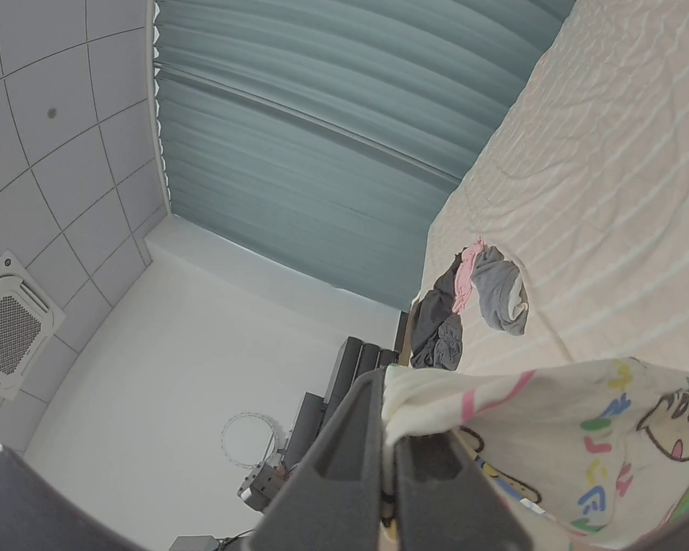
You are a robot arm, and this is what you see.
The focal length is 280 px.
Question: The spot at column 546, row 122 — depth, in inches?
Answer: Roughly 27.7 inches from the viewpoint.

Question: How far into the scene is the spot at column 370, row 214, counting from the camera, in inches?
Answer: Roughly 85.6 inches from the viewpoint.

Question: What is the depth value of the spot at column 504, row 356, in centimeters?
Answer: The camera is 63.5 centimeters from the spot at column 504, row 356.

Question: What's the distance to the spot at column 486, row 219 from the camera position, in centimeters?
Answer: I'd say 98.6 centimeters.

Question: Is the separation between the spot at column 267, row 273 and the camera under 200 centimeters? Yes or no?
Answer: no

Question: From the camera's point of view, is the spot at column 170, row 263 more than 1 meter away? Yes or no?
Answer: yes

